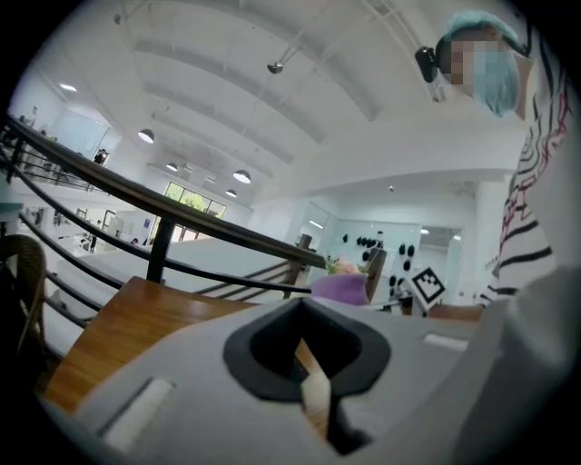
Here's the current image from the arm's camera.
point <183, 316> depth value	0.32 metres
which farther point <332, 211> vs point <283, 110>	Point <332, 211>
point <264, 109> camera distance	2.79 metres
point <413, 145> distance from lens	1.54 metres
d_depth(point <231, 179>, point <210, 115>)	2.55 metres
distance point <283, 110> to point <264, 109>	0.50 metres
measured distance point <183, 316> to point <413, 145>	2.97 metres
